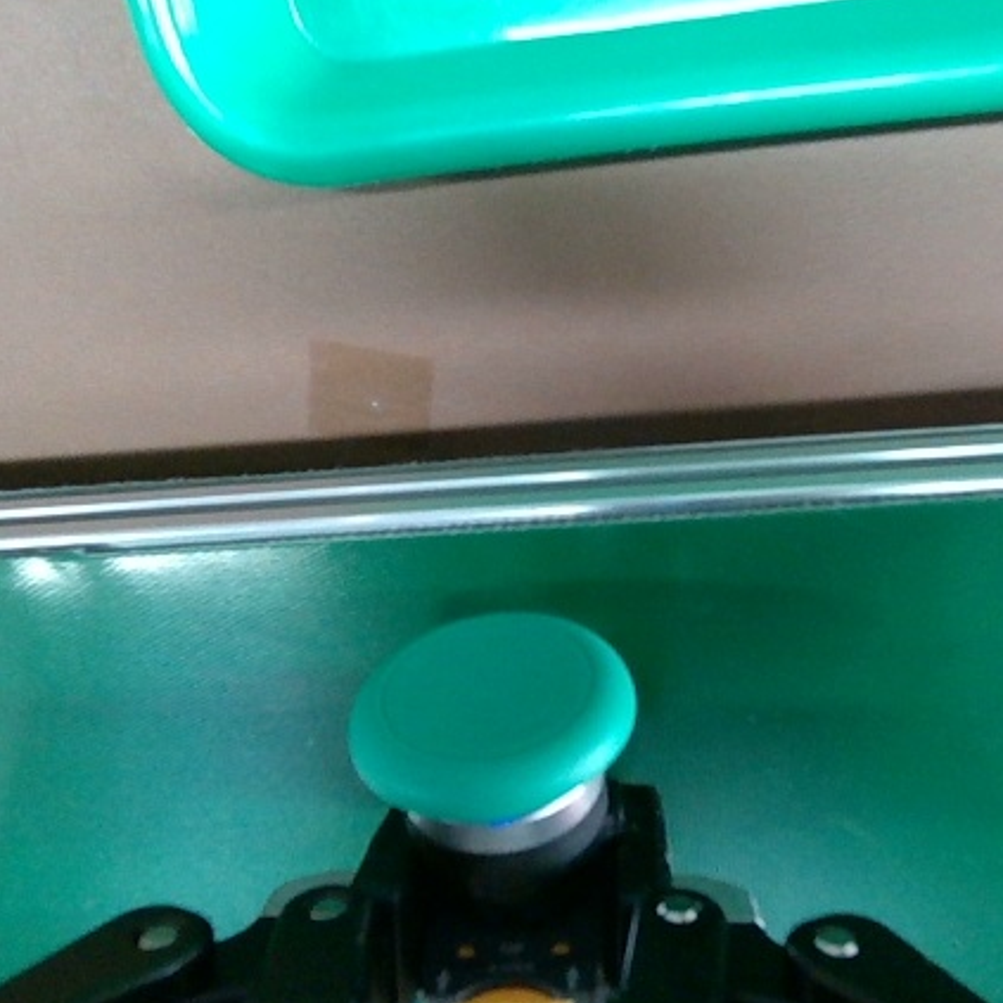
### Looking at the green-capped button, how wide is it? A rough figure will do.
4 centimeters

